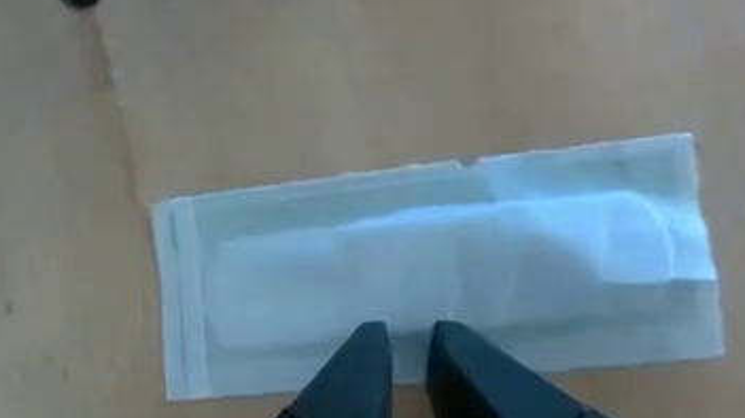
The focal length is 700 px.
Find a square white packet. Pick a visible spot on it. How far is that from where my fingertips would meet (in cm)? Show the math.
Where the fingertips would meet: at (429, 360), depth ≈ 10.9 cm
Square white packet: at (542, 245), depth ≈ 10.0 cm
Forward = object depth − fingertip depth = 10.0 − 10.9 = -0.9 cm
Right of the fingertips ≈ 1.5 cm
Down from the fingertips ≈ -1.8 cm
Straight-line distance = √(forward² + right² + down²) = √((-0.9)² + 1.5² + (-1.8)²) = 2.5 cm
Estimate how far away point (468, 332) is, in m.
0.101
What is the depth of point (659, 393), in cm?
9.7
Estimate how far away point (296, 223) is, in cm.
10.8
